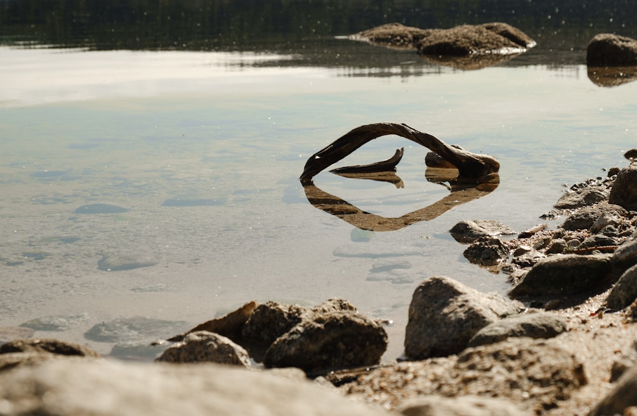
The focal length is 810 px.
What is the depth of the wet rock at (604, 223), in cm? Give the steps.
Opposite edges: (590, 229), (621, 218)
Physical span ≈ 30.9 cm
Apparent span = √((621 − 590)² + (229 − 218)²) = 33 px
Depth = focal length × physical span / apparent span = 810 × 30.9 / 33 = 758.5 cm
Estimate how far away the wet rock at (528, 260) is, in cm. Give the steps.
Opposite edges: (515, 265), (543, 253)
Physical span ≈ 27.4 cm
Apparent span = √((543 − 515)² + (265 − 253)²) = 30 px
Depth = focal length × physical span / apparent span = 810 × 27.4 / 30 = 739.8 cm
